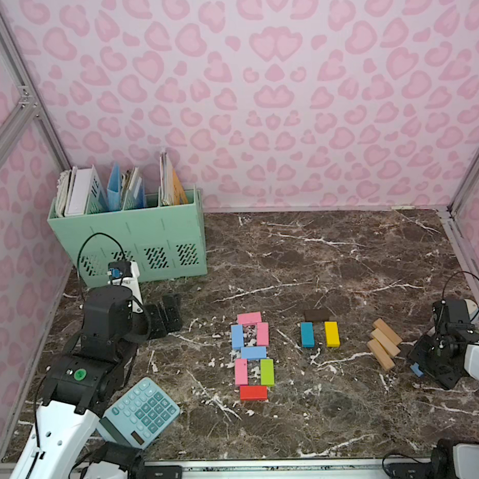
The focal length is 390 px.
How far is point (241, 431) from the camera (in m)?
0.821
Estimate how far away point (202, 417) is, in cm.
84.0
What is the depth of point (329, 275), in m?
1.079
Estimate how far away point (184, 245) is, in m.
0.974
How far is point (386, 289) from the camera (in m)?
1.048
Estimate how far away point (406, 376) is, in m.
0.893
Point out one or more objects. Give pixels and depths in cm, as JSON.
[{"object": "red block", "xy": [250, 392], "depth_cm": 86.7}, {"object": "teal calculator", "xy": [140, 416], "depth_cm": 82.0}, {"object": "dark brown block", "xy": [311, 314], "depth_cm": 99.3}, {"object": "green block", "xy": [267, 367], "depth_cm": 90.3}, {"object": "mint green file organizer", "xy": [166, 241], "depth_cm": 95.4}]
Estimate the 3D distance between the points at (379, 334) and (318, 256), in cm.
28.2
